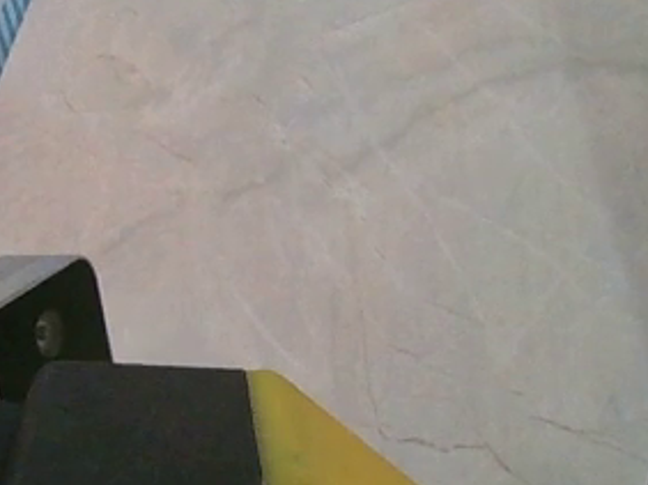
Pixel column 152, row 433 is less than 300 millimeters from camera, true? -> yes
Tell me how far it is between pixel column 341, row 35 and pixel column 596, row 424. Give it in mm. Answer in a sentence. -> Pixel column 596, row 424 lies at a distance from pixel column 341, row 35 of about 179 millimeters.
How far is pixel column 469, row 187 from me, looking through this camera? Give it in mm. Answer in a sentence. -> Pixel column 469, row 187 is at a depth of 300 millimeters.
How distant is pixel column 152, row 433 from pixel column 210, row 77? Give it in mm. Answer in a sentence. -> The distance of pixel column 210, row 77 from pixel column 152, row 433 is about 303 millimeters.
